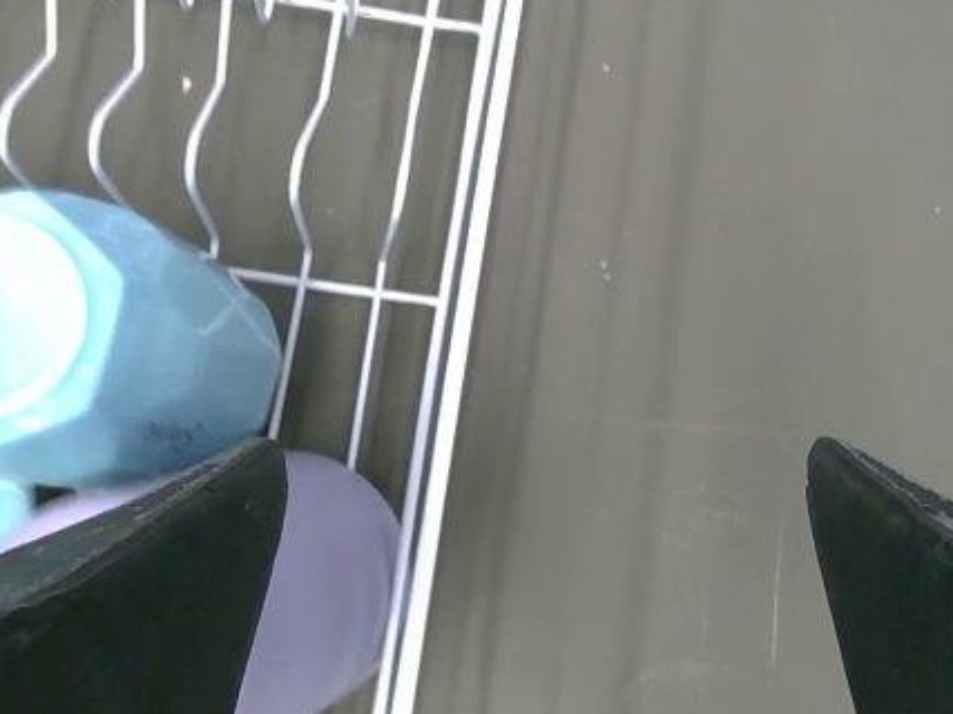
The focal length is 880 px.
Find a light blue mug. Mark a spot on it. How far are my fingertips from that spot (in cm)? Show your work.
Where the fingertips would meet: pixel (544, 456), depth ≈ 14.9 cm
Light blue mug: pixel (43, 335), depth ≈ 19.8 cm
Ahead = object depth − fingertip depth = 19.8 − 14.9 = 4.9 cm
Right of the fingertips ≈ -11.6 cm
Down from the fingertips ≈ -2.1 cm
Distance = √(ahead² + right² + down²) = √(4.9² + (-11.6)² + (-2.1)²) = 12.8 cm
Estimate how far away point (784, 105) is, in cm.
36.5
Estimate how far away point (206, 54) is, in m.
0.346
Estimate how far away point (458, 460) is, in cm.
33.0
